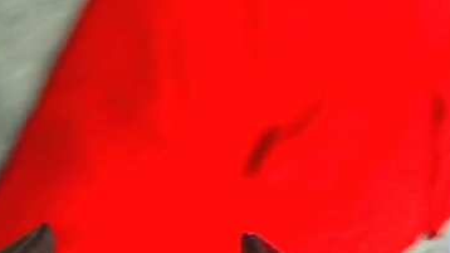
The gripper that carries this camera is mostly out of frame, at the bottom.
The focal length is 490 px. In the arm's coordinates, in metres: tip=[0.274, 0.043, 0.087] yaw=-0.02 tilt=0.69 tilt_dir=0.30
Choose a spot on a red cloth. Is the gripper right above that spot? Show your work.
Red cloth: at (272, 69)
Spot straight below the gripper: (30, 128)
Error right in the picture: about 0.133 m
Error up in the picture: about -0.010 m (as if seen from straight overhead; perspective puts the point's pixel above the landing spot)
Picture right, in the arm's axes = (cos(yaw), sin(yaw)) = (cos(-0.02), sin(-0.02)) = (1.000, -0.020)
Picture up, in the arm's axes = (-sin(yaw), cos(yaw)) = (0.020, 1.000)
Move = error right * picture right + error up * picture up = 0.133 * (1.000, -0.020) + (-0.010) * (0.020, 1.000) = (0.133, -0.013) m
Target = tip + move = (0.274, 0.043) + (0.133, -0.013) = (0.407, 0.030) m
Length of the move = sqrt(0.133^2 + (-0.013)^2) = 0.134 m
Lined up (within 0.02 m)? 0.134 >= 0.02, so no
